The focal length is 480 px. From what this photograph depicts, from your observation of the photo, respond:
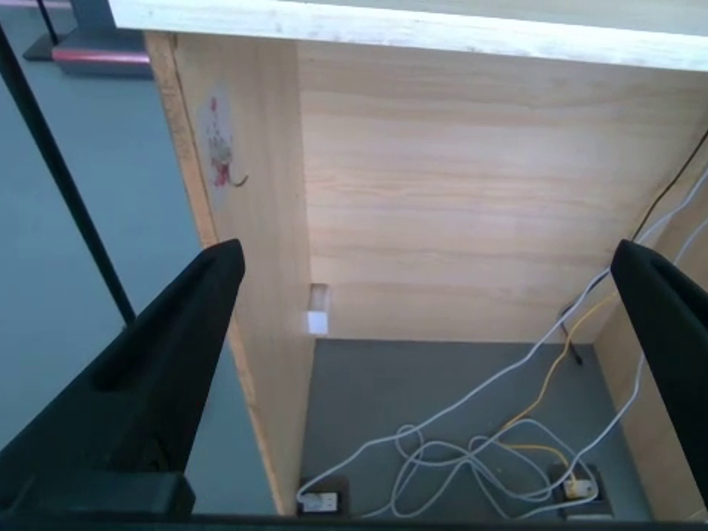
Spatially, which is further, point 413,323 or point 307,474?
point 413,323

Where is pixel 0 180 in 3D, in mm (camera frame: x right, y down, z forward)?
(-1020, -245, 1553)

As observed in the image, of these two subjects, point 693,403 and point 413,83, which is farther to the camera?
point 413,83

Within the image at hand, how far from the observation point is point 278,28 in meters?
0.26

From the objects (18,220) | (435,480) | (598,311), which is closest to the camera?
(435,480)

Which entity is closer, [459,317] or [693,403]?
[693,403]

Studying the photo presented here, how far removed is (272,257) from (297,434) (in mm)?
440

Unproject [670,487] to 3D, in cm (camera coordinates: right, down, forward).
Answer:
(62.1, 43.6, 91.6)

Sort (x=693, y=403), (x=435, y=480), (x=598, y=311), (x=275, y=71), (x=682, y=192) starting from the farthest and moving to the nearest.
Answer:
1. (x=598, y=311)
2. (x=435, y=480)
3. (x=682, y=192)
4. (x=275, y=71)
5. (x=693, y=403)

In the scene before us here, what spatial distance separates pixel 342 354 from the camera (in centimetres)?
117.4

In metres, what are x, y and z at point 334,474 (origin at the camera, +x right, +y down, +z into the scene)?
(-0.038, 0.426, 1.004)

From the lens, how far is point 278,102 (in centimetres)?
59.9

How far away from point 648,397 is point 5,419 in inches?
53.14

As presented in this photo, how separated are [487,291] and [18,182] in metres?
1.39

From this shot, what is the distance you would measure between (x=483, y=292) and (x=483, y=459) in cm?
35.5

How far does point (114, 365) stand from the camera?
90 mm

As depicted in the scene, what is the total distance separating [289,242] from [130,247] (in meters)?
0.90

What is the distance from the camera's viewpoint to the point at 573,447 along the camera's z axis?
1.04m

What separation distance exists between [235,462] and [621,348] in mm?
881

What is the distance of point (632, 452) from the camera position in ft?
3.40

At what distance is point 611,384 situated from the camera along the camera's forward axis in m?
1.12

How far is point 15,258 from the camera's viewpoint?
1.38m

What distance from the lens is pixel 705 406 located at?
0.09m
